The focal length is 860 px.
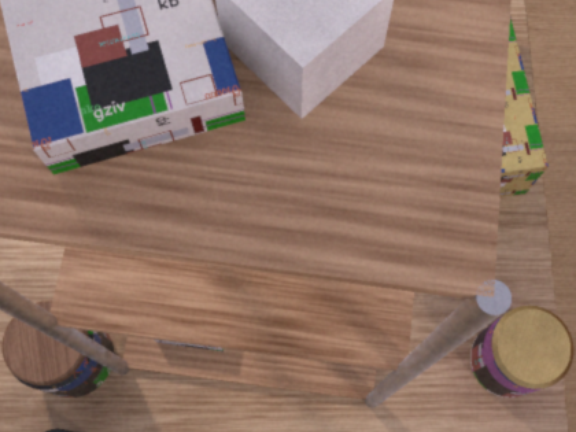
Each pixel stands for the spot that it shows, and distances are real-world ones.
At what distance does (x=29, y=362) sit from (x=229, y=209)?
1.574ft

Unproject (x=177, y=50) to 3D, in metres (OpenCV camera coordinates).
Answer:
(-0.043, -0.064, 0.333)

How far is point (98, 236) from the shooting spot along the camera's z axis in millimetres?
344

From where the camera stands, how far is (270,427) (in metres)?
0.862

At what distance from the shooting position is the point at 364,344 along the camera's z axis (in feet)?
1.976

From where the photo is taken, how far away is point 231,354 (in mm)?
872

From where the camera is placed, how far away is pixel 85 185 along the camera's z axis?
349mm

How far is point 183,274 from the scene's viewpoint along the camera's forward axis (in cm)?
61.7

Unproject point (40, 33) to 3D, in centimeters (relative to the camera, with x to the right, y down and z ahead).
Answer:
(-9.6, -7.1, 33.5)

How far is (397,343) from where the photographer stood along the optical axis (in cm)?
60.2

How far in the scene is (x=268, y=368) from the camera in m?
0.868

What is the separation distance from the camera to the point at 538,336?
774mm

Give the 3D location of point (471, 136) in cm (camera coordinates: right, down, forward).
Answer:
(7.6, -3.3, 35.4)
